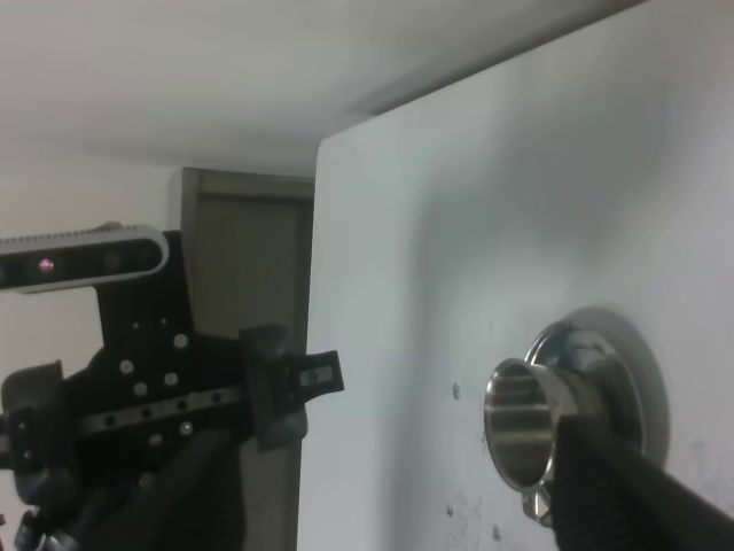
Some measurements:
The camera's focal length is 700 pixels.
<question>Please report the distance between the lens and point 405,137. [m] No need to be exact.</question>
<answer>0.56 m</answer>
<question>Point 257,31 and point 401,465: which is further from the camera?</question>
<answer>point 401,465</answer>
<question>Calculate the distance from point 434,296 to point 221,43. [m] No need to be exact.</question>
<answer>0.22 m</answer>
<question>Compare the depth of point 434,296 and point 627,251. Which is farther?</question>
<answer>point 434,296</answer>
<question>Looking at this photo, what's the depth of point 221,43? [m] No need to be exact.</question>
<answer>0.47 m</answer>
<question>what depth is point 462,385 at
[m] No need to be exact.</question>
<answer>0.45 m</answer>
